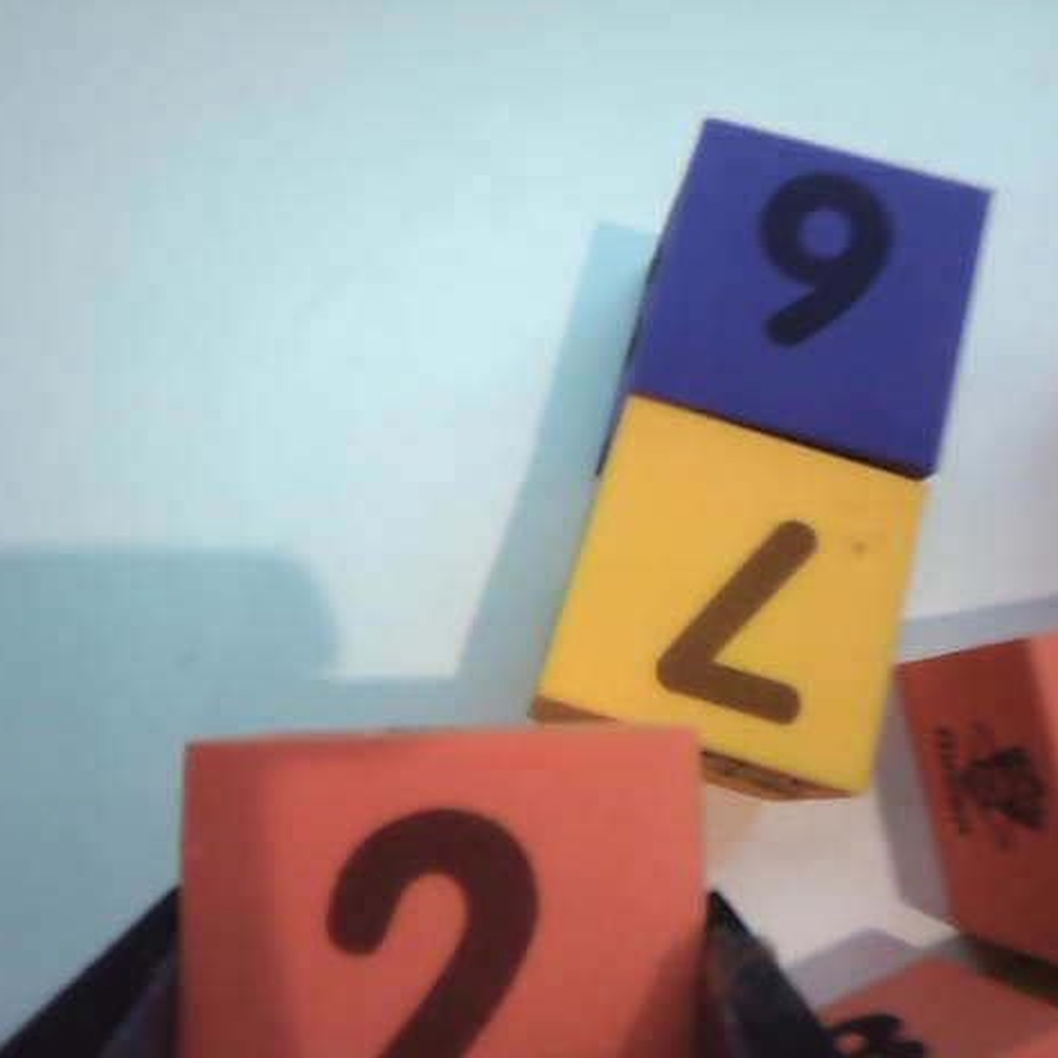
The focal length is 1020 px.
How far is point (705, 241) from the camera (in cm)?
16.5
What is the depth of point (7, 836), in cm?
18.6
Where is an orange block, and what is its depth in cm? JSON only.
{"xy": [485, 894], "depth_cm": 9.2}
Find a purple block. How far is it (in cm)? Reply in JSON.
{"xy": [804, 302], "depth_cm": 16.4}
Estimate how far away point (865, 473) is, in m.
0.159
